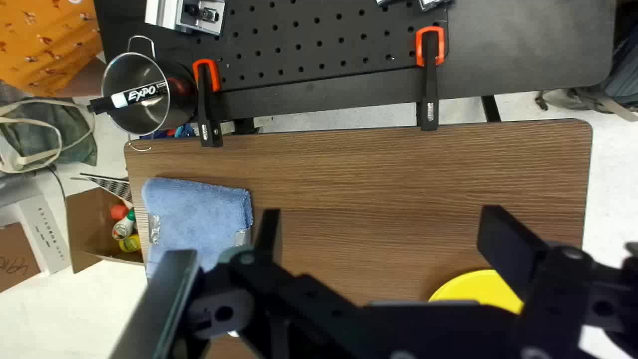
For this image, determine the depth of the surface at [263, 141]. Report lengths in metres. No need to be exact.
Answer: 0.51
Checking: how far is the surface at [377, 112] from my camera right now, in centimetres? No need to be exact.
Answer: 86
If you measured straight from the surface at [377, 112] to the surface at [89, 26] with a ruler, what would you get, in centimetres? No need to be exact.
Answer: 66
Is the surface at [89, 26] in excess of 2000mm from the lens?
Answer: No.
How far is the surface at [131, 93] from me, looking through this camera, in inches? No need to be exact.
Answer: 18
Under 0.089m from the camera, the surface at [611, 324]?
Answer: No.
